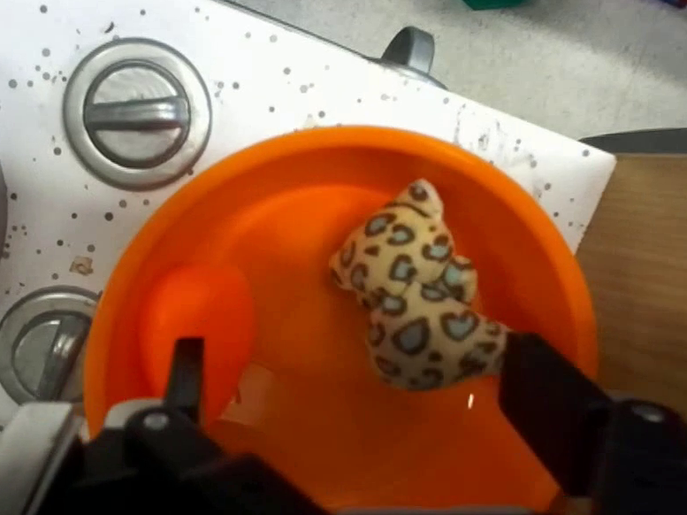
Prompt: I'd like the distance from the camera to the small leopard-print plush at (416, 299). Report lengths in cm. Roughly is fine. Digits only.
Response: 21

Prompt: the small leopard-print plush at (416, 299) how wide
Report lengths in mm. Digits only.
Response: 38

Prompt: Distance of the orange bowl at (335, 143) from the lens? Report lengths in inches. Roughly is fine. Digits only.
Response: 8

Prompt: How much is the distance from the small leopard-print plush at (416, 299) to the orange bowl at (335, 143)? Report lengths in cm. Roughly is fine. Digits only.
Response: 6

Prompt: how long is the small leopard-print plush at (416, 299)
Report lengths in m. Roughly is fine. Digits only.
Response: 0.06

